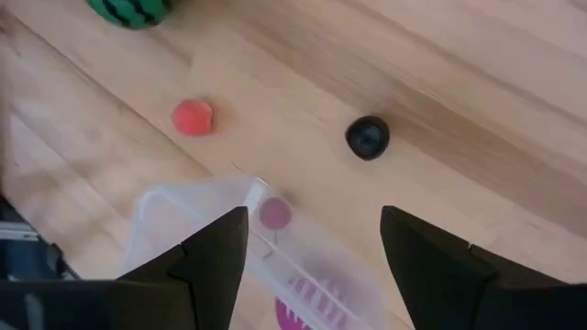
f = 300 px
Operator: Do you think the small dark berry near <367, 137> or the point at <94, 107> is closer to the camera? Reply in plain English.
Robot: The nearer to the camera, of the small dark berry near <367, 137> and the point at <94, 107>, is the small dark berry near <367, 137>.
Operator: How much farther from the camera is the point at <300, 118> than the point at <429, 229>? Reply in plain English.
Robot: Measured from the camera, the point at <300, 118> sits behind the point at <429, 229> by 12.4 cm.
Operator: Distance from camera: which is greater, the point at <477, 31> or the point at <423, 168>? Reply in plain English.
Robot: Out of the point at <477, 31> and the point at <423, 168>, the one further from the camera is the point at <423, 168>.
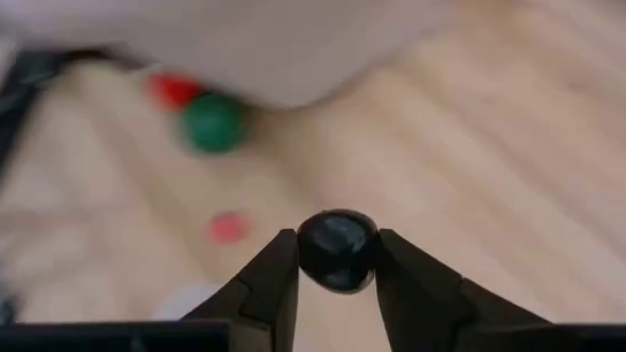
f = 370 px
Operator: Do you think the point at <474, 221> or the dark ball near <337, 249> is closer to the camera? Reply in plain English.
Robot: The nearer to the camera, of the point at <474, 221> and the dark ball near <337, 249>, is the dark ball near <337, 249>.
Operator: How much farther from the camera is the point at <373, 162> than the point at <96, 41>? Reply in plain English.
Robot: Measured from the camera, the point at <373, 162> sits behind the point at <96, 41> by 10.5 cm.
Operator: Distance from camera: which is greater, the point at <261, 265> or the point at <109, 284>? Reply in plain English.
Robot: Out of the point at <261, 265> and the point at <109, 284>, the one further from the camera is the point at <109, 284>.
